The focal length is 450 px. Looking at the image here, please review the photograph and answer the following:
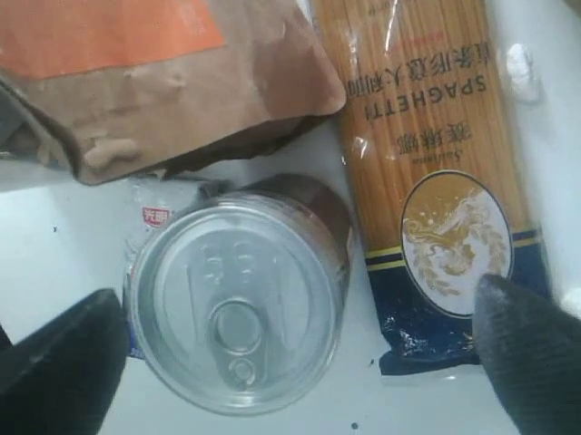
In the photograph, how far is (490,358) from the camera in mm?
93

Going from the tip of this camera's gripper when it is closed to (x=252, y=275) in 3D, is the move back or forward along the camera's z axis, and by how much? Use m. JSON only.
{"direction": "forward", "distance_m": 0.029}

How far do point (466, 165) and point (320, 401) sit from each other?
16.3 cm

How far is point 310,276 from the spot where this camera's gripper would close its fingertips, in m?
0.028

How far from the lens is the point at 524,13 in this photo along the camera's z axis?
0.748 feet

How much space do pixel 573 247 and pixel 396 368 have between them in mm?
112

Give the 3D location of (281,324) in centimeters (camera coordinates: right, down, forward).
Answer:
(-0.3, 4.2, 14.9)

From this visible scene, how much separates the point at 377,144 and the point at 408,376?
137 mm

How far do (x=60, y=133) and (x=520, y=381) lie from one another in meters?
0.114

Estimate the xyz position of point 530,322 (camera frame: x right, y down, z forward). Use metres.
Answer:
(0.045, 0.023, 0.084)

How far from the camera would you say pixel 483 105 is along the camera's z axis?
0.702 ft

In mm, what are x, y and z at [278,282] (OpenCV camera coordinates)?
(-4, 28, 148)

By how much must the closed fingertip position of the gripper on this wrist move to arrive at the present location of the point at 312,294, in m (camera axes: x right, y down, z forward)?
(0.006, -0.002, 0.027)

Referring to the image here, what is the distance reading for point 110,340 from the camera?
94mm

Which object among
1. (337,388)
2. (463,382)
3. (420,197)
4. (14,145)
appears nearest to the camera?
(463,382)

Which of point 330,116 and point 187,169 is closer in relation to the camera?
point 187,169

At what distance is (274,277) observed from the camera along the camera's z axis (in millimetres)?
148

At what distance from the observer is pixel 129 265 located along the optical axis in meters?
0.242

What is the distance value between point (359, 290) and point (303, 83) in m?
0.124

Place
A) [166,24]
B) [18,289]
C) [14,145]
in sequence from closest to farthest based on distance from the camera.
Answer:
[166,24], [14,145], [18,289]

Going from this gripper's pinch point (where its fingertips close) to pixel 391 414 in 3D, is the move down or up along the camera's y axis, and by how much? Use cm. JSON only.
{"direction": "down", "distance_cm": 9.3}

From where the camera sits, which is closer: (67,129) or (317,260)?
(67,129)

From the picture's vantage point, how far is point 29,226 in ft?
0.979

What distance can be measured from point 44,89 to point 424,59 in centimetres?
16.8

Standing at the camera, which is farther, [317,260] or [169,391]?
[169,391]

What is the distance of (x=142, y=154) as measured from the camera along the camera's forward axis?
12.9 centimetres

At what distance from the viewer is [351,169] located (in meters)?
0.238
